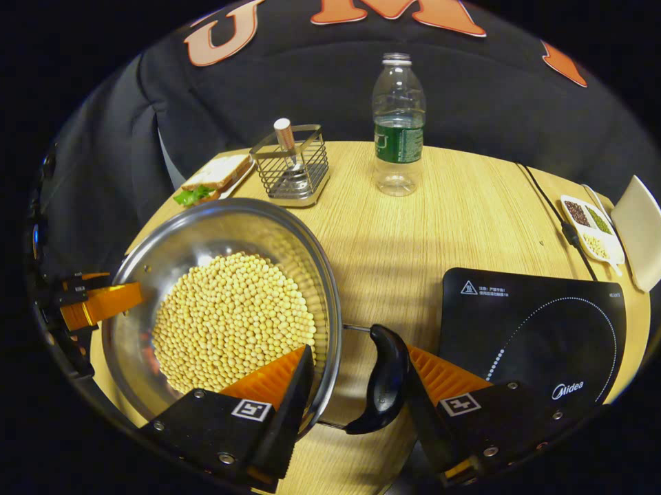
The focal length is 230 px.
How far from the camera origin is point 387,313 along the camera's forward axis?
0.183 m

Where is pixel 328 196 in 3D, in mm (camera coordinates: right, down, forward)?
(-3, -81, 299)

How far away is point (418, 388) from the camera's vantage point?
78 mm

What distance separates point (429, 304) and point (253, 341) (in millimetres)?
164

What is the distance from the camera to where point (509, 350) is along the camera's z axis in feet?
0.319

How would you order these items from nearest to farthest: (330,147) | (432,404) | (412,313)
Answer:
(432,404)
(412,313)
(330,147)

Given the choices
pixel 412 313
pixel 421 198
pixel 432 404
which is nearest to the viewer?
pixel 432 404

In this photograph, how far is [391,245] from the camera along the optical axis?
0.230 metres

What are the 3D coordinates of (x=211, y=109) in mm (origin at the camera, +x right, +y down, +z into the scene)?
(-303, -384, 377)

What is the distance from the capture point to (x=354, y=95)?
37.0cm

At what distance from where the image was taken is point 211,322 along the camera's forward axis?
187 mm

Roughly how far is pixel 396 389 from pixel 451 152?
430 millimetres

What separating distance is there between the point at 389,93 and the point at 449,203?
0.178 m

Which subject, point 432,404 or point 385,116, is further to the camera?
point 385,116

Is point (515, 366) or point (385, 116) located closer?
point (515, 366)

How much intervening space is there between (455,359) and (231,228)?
0.725ft

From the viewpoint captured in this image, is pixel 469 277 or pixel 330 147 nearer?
pixel 469 277

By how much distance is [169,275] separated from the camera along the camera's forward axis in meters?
0.206

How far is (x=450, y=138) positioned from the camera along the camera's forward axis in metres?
0.366

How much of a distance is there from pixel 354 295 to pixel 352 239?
7.4cm

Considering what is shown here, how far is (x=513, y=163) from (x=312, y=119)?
45.6 centimetres

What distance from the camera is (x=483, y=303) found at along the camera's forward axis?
125 mm

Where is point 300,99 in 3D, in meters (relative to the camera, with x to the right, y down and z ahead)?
(-0.074, -0.368, 0.377)
